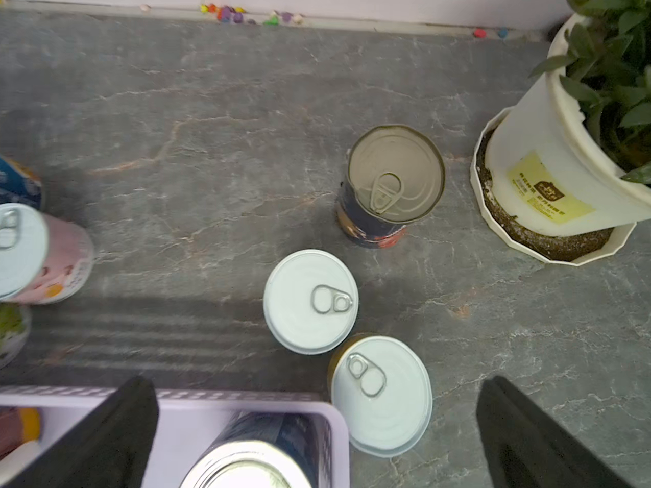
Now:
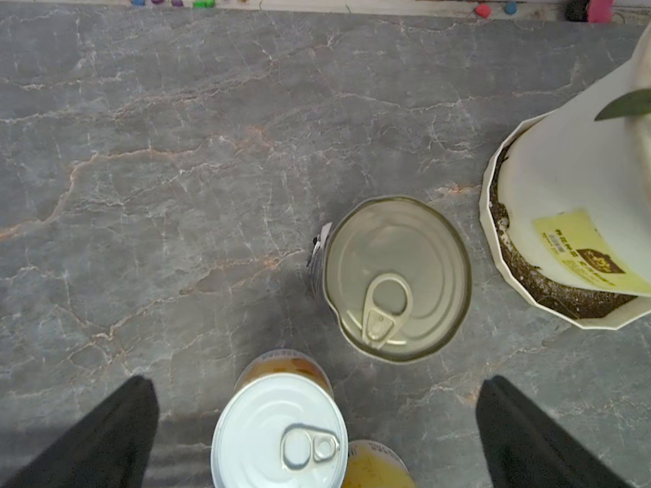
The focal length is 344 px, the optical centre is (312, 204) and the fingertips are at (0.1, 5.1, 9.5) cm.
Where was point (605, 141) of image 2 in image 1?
[539, 96]
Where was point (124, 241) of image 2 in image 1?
[206, 176]
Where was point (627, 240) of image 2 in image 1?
[557, 163]
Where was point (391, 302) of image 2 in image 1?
[390, 187]
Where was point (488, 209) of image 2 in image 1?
[476, 172]
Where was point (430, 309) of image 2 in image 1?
[416, 193]
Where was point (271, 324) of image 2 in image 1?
[306, 242]
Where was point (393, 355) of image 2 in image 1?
[391, 220]
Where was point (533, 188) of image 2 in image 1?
[505, 147]
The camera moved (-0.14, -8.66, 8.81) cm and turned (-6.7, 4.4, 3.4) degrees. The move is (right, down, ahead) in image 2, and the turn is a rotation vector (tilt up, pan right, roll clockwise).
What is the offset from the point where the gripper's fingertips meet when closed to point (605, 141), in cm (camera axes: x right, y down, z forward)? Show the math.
Match in image 1: (539, 96)
Lens distortion: small
With the camera's turn undone = (539, 96) rotated by (6.7, -4.4, -3.4) degrees = (504, 43)
Shift in x = 504 - 605 = -101 px
Pixels from centre = 504 - 312 = 192 px
Depth = (focal length * move right - pixels from centre * move ahead) / shift = (344 * (-0.14) - 192 * 8.81) / (-101) = (-48.16 - 1691.52) / (-101) = -1739.68 / (-101) = 17.2 cm
Right of the camera: about 14.7 cm
Down from the camera: about -2.9 cm
From the fingertips = (right, down, depth) - fingertips = (14.7, -2.9, 17.2) - (0.1, 5.1, 9.5) = (14.6, -8.0, 7.7) cm
Between the fingers? no
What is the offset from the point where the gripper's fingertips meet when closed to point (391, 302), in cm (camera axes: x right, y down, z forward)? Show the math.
Match in image 1: (390, 187)
Lens distortion: small
With the camera's turn undone = (390, 187) rotated by (6.7, -4.4, -3.4) degrees = (361, 143)
Shift in y = 143 - 302 = -159 px
Pixels from centre = 143 - 204 = -61 px
Depth = (focal length * move down - pixels from centre * move ahead) / shift = (344 * (-8.66) - (-61) * 8.81) / (-159) = (-2979.04 - (-537.41)) / (-159) = -2441.63 / (-159) = 15.4 cm
Right of the camera: about 3.5 cm
Down from the camera: about 4.1 cm
From the fingertips = (right, down, depth) - fingertips = (3.5, 4.1, 15.4) - (0.1, 5.1, 9.5) = (3.4, -1.0, 5.9) cm
Between the fingers? no
